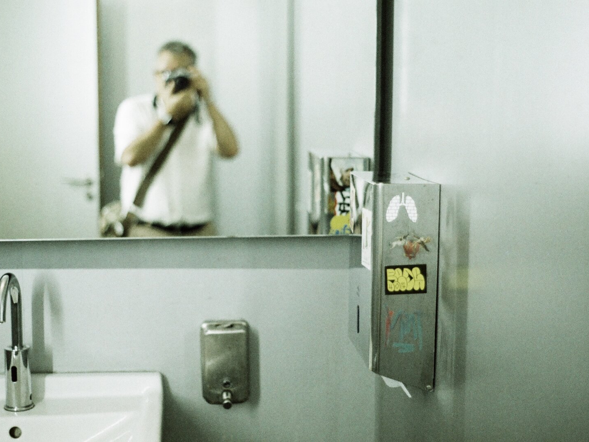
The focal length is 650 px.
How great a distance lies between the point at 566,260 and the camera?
2.18 ft

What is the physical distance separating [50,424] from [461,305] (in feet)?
2.47

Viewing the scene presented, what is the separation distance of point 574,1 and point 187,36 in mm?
697

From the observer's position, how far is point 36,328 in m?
1.21

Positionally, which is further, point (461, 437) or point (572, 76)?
point (461, 437)

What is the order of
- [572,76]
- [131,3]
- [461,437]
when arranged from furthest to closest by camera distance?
[131,3]
[461,437]
[572,76]

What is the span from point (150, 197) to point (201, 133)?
0.15m

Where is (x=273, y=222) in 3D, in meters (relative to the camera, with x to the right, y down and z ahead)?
(-0.04, 0.00, 1.20)

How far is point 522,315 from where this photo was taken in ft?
2.48

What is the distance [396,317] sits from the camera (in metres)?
0.99

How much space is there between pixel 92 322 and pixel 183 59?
0.51 meters

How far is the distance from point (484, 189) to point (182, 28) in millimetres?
616

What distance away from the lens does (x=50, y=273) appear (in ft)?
3.96

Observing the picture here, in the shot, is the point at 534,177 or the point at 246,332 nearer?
the point at 534,177

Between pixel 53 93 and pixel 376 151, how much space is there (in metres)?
0.59

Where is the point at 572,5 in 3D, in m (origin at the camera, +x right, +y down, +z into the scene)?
(0.27, -0.21, 0.64)

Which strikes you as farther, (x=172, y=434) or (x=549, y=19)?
(x=172, y=434)

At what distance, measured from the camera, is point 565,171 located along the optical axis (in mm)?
658

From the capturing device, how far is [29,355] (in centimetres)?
117

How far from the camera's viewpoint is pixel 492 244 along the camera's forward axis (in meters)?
0.82

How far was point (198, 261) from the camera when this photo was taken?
122cm

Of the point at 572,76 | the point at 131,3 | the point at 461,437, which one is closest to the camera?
the point at 572,76

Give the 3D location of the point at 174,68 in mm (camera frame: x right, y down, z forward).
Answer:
(-212, -270, 1156)
